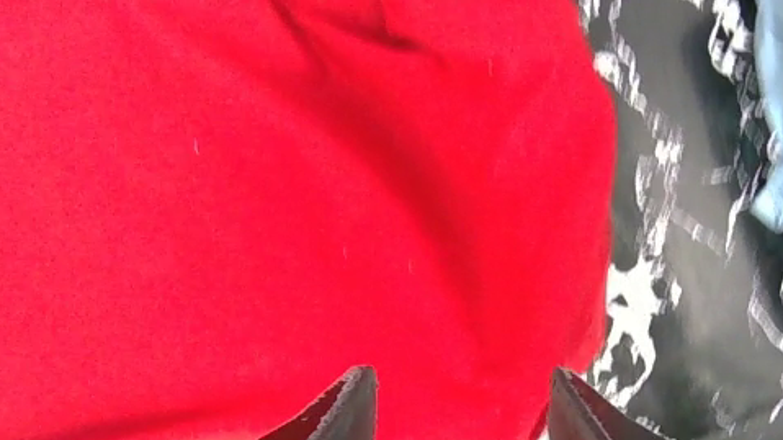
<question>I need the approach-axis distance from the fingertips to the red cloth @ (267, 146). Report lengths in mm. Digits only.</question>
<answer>166</answer>
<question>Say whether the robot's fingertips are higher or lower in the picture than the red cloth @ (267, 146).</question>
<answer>lower</answer>
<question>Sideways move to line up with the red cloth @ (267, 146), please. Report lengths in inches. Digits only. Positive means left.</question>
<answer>+3.6</answer>
